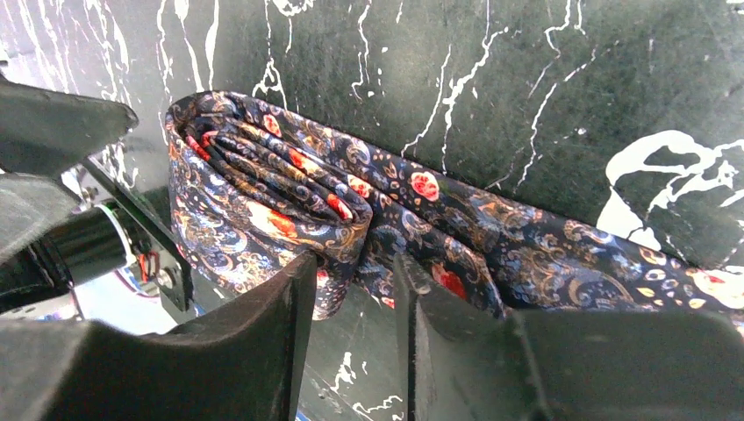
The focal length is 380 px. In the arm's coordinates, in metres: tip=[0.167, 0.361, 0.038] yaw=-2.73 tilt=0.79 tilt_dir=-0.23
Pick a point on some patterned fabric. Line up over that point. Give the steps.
Patterned fabric: pixel (285, 189)
Going straight down, the gripper lands at: (352, 259)
Gap right in the image ≈ -0.030 m
Gap up in the image ≈ 0.024 m
Image right, in the arm's axes = (cos(yaw), sin(yaw)) = (cos(-2.73), sin(-2.73)) = (-0.916, -0.400)
Image up, in the arm's axes = (-sin(yaw), cos(yaw)) = (0.400, -0.916)
Move = gap right × image right + gap up × image up = -0.030 × (-0.916, -0.400) + 0.024 × (0.400, -0.916) = (0.037, -0.010) m
New position = tip + move = (0.167, 0.361) + (0.037, -0.010) = (0.204, 0.351) m
Distance to move = √(0.037² + (-0.010)²) = 0.038 m
Lined up to begin with (within 0.02 m)? 0.038 ≥ 0.02, so no
